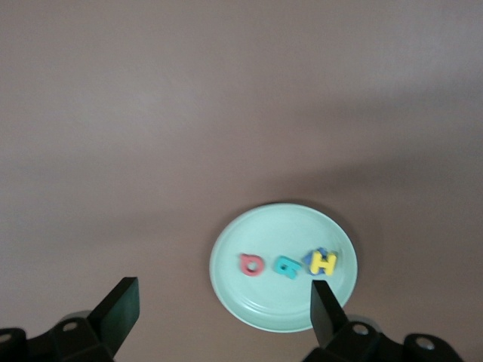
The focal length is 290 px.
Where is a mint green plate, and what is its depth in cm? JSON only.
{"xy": [270, 301], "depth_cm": 43.9}
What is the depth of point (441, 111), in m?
0.361
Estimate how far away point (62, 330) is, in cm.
10.1
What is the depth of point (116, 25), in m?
0.355
